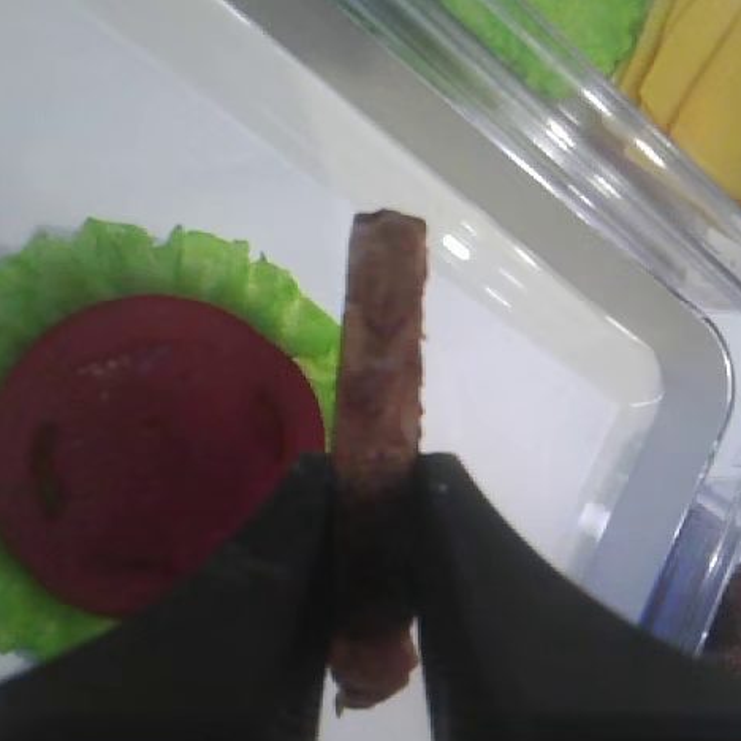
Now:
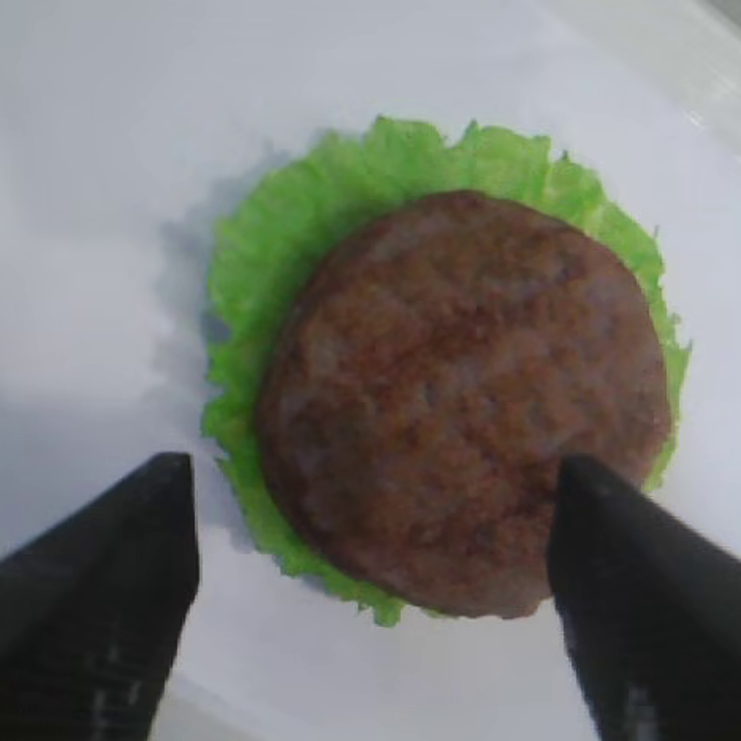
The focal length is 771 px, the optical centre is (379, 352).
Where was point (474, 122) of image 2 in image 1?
[179, 227]
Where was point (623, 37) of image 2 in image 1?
[320, 158]
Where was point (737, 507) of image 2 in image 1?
hidden
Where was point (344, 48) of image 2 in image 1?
[64, 155]
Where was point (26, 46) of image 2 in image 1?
out of view
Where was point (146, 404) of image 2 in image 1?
out of view
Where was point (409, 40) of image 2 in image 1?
[128, 151]
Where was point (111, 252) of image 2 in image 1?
out of view
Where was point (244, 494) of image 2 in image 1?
out of view
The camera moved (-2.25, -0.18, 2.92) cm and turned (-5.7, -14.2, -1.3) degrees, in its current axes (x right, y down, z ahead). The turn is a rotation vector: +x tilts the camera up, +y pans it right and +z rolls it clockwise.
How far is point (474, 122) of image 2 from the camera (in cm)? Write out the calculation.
In image 1: (179, 227)
Lens distortion: small
With the camera's turn undone = (179, 227) rotated by (5.7, 14.2, 1.3) degrees = (376, 149)
Parallax in x = 376 - 474 = -98 px
Pixels from centre = 376 - 379 = -3 px
Depth = (focal length * move right - pixels from centre * move ahead) / parallax = (771 * (-2.25) - (-3) * 2.92) / (-98) = (-1734.75 - (-8.76)) / (-98) = -1725.99 / (-98) = 17.6 cm
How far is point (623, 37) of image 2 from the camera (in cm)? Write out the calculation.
In image 1: (320, 158)
Lens distortion: small
With the camera's turn undone = (320, 158) rotated by (5.7, 14.2, 1.3) degrees = (519, 71)
Parallax in x = 519 - 623 = -104 px
Pixels from centre = 519 - 379 = 140 px
Depth = (focal length * move right - pixels from centre * move ahead) / parallax = (771 * (-2.25) - 140 * 2.92) / (-104) = (-1734.75 - 408.8) / (-104) = -2143.55 / (-104) = 20.6 cm
